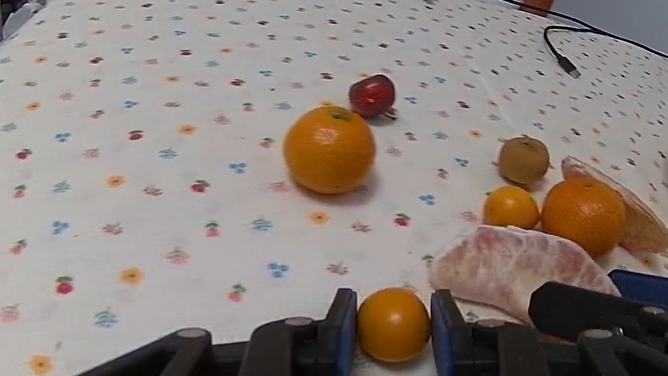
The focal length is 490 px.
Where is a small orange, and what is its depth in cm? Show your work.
Pixel: (394, 325)
Edges: (393, 287), (393, 364)
Size in pixels = 364 - 287 = 77 px
Actual size ~ 2.5 cm
Distance from the camera = focal length * actual size / size in pixels = 490 * 2.5 / 77 = 15.9 cm
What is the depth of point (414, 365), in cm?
16.5
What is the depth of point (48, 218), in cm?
16.0
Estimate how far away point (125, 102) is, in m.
0.224
